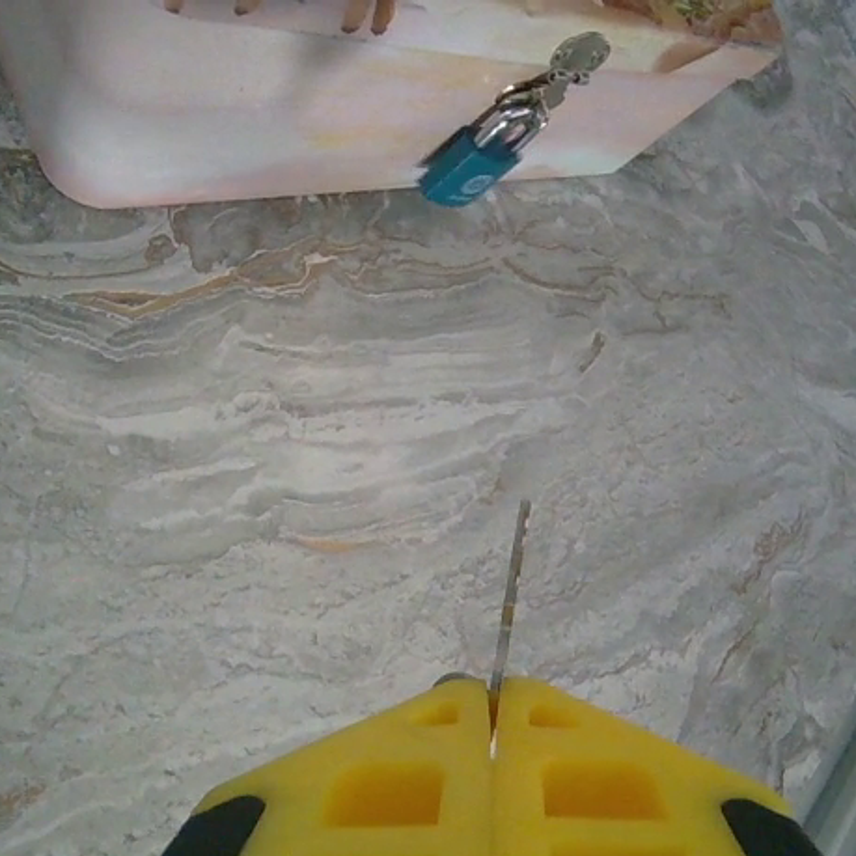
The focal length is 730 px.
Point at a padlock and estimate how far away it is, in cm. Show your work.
Pixel: (482, 150)
Edges: (427, 198), (541, 102)
Size in pixels = √((541 − 427)² + (198 − 102)²) = 149 px
Physical size ≈ 4.8 cm
Distance = focal length × physical size / size in pixels = 730 × 4.8 / 149 = 23.5 cm
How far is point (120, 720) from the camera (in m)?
0.156
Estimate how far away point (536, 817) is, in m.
0.061
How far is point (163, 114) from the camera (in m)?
0.157
